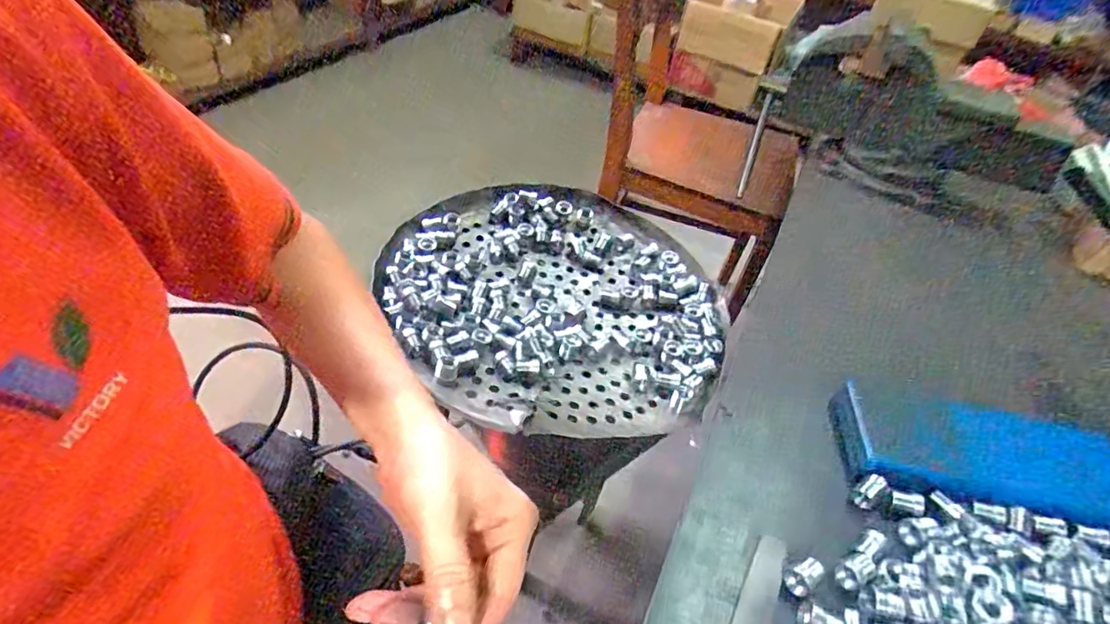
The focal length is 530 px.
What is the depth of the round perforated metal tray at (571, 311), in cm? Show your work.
Edges: (378, 304), (726, 304)
Real size ~ 39.0 cm
Apparent size = 726 - 378 = 348 px
Depth = focal length * real size / apparent size = 530 * 39.0 / 348 = 59.4 cm
